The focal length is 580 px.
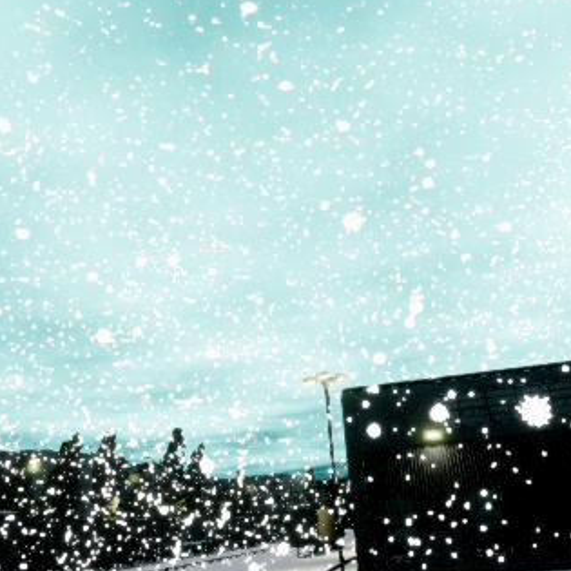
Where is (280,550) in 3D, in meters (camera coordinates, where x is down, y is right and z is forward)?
(3.82, -0.04, 8.48)

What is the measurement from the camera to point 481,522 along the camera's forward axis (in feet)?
77.1

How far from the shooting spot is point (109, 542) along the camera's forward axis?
54808 mm

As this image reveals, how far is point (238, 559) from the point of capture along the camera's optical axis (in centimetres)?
6117

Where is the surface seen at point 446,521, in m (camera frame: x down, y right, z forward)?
(9.70, 6.71, 23.73)

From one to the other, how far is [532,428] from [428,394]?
4.47 meters

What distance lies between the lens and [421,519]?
945 inches

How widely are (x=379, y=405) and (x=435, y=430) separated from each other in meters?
2.66

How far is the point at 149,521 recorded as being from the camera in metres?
62.8

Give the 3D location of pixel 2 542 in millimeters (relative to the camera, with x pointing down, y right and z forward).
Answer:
(17946, -19451, 42012)

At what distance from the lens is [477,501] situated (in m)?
23.8

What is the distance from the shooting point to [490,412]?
24.9 meters

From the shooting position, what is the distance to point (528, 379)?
2482 centimetres

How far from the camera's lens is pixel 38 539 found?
45723 millimetres
